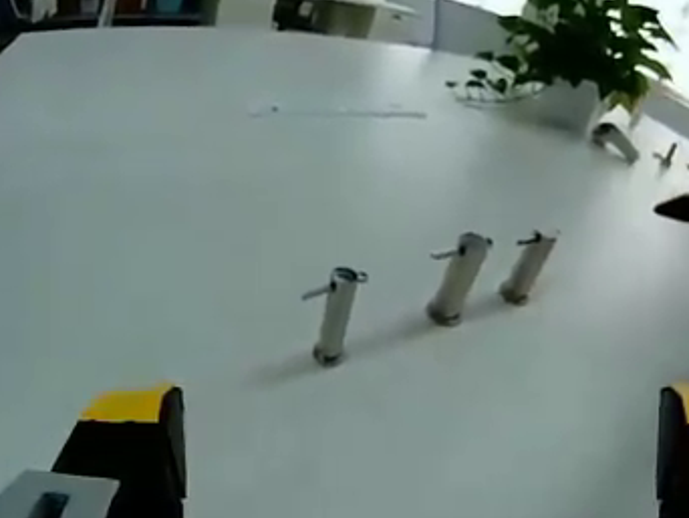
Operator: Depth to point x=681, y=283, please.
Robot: Close to 38.7 centimetres.
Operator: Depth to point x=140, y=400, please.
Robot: Close to 9.9 centimetres.
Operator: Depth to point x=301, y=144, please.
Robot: Close to 46.9 centimetres.
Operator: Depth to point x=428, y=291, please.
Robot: Close to 31.3 centimetres.
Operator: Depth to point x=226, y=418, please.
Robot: Close to 20.4 centimetres.
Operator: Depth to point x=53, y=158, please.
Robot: Close to 34.6 centimetres.
